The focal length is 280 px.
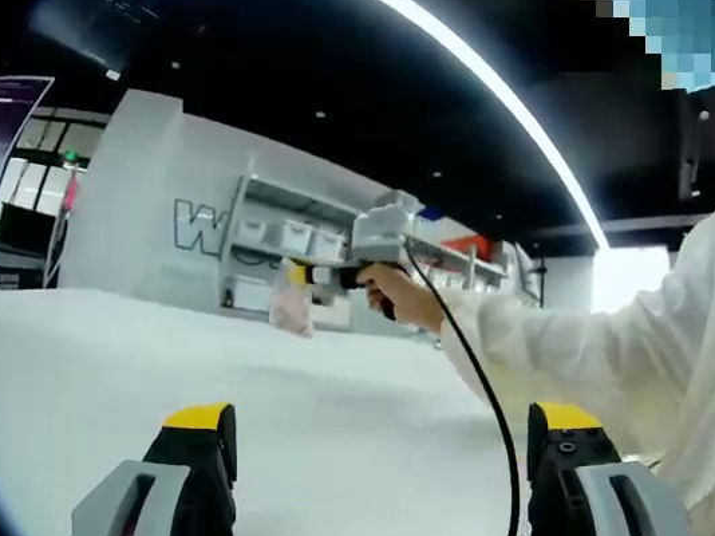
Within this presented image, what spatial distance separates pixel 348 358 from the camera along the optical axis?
2.143 feet

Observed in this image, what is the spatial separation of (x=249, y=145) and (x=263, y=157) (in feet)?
0.700

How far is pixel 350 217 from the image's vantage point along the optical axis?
2932mm

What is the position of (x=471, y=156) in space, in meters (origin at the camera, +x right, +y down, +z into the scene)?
(1.273, -1.292, 2.882)

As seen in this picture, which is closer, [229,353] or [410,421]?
[410,421]

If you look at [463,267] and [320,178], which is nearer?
[320,178]

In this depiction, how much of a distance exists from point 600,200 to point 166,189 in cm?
525.7

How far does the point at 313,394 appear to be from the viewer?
0.328 metres

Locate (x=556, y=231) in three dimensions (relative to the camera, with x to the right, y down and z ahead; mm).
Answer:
(3445, -700, 4075)

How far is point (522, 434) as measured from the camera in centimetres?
23.5

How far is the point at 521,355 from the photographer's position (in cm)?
24.6

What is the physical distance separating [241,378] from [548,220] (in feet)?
15.945

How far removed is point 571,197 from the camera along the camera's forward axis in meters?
3.082

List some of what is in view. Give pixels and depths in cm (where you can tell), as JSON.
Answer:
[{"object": "white sleeve", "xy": [577, 351], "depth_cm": 20.3}, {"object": "black cable", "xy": [502, 425]}, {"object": "counter", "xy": [283, 418], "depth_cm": 23.2}]

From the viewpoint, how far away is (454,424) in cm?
26.7

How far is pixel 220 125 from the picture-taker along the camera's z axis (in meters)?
2.555

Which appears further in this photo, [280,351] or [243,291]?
[243,291]

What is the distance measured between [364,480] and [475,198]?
4.095 metres
